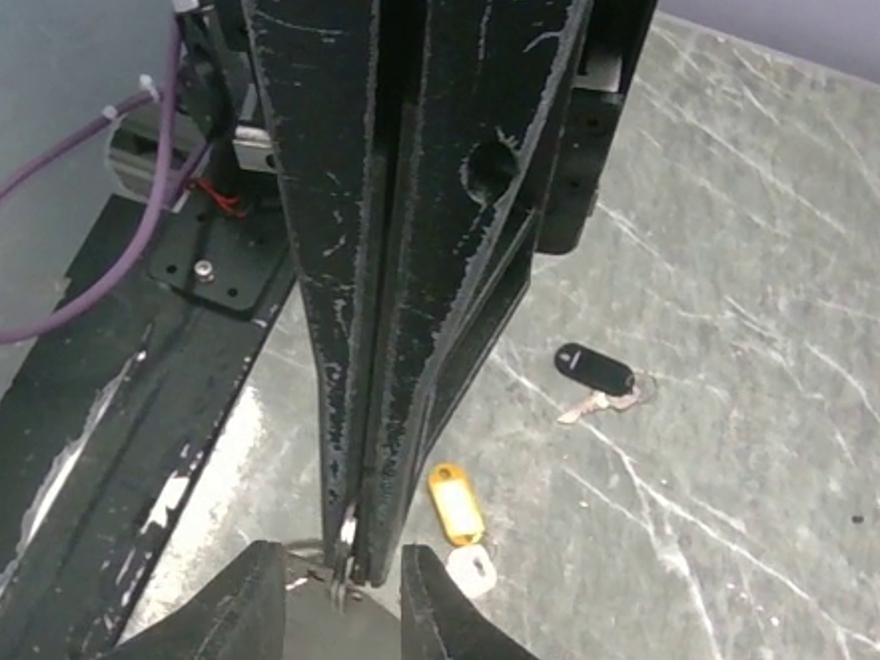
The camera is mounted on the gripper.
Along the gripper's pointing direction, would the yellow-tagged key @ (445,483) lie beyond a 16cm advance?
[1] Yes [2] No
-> [1] Yes
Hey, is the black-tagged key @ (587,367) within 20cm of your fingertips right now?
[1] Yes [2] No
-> [2] No
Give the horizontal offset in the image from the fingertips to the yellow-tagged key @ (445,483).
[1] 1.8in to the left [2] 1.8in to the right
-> [2] 1.8in to the right
